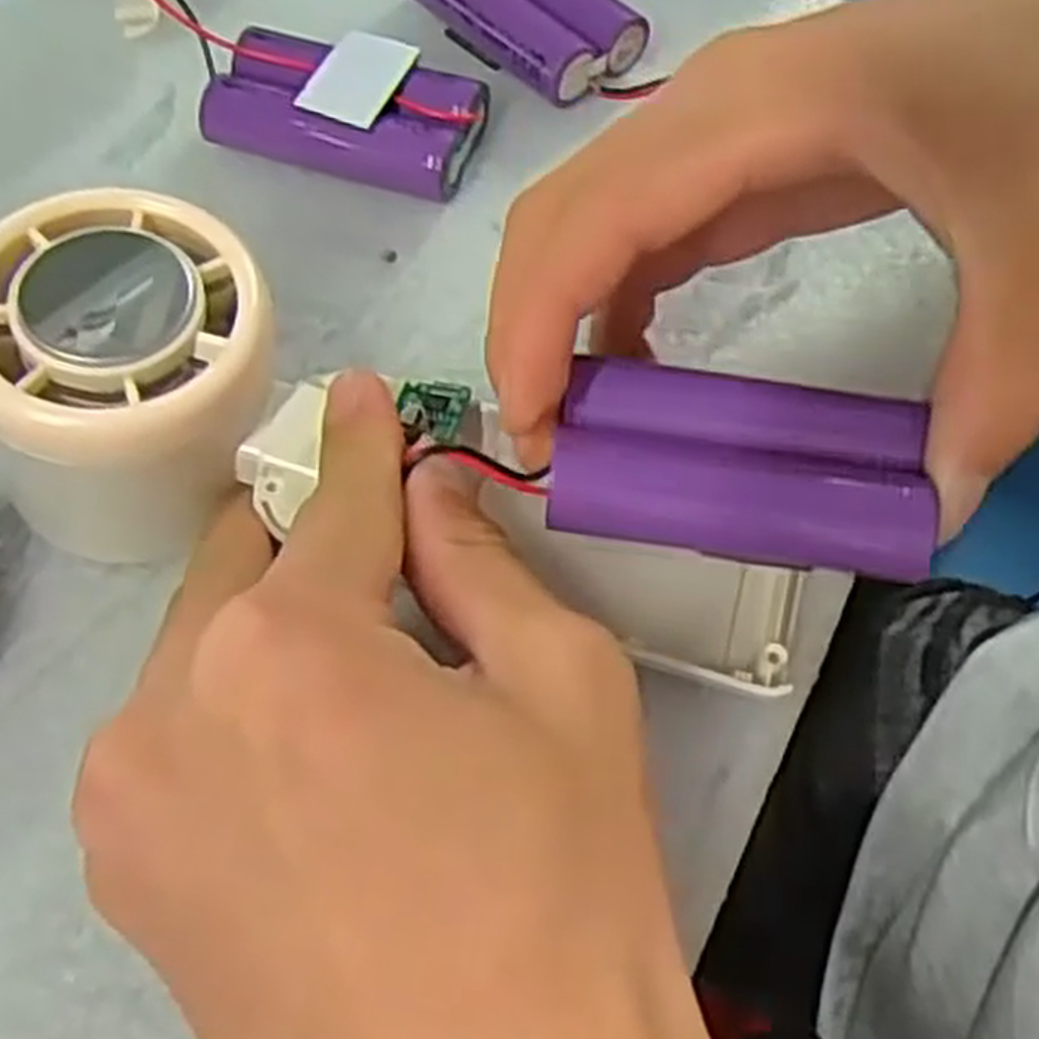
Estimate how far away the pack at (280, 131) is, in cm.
30.3
